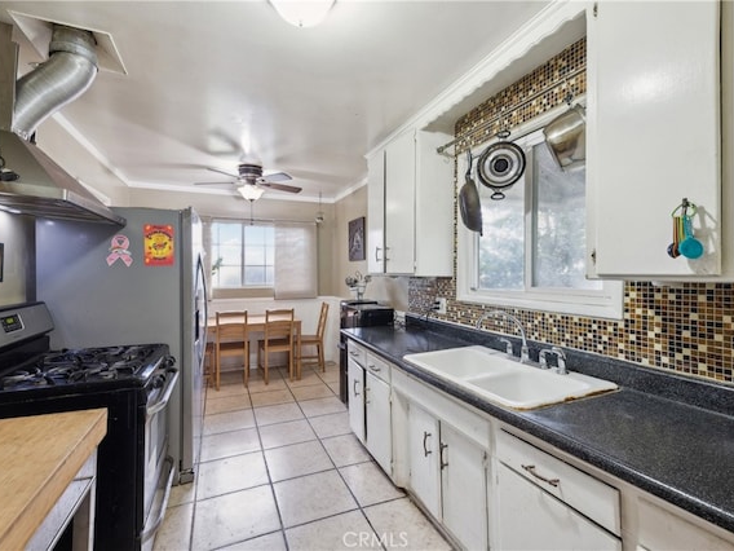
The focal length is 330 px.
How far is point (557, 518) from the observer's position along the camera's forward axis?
1.04 metres

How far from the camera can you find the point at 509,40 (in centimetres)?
164

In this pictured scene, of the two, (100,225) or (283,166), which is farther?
(283,166)

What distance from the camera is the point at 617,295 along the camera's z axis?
145 centimetres

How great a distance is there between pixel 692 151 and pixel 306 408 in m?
3.22

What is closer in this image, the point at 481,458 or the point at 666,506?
the point at 666,506

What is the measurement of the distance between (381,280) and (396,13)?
250cm

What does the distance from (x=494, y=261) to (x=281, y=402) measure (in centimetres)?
253

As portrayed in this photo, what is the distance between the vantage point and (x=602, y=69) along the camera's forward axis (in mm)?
1145

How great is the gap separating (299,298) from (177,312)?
273 centimetres

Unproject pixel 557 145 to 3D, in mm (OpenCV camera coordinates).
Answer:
(828, -566, 1488)

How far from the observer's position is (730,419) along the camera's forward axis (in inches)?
43.1

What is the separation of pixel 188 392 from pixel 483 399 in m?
1.84

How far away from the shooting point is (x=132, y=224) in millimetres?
2022

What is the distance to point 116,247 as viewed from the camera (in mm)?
1986

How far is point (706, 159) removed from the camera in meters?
0.91

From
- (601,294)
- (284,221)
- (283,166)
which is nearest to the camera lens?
(601,294)

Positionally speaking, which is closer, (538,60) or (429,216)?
(538,60)

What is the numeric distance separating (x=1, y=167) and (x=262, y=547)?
1986 millimetres

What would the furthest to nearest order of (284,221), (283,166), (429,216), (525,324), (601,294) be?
(284,221)
(283,166)
(429,216)
(525,324)
(601,294)

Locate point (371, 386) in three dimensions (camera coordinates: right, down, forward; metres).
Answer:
(0.03, 0.74, 2.24)

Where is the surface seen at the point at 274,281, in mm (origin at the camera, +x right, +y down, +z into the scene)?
(-1328, 84, 4720)

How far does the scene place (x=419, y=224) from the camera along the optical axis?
237cm
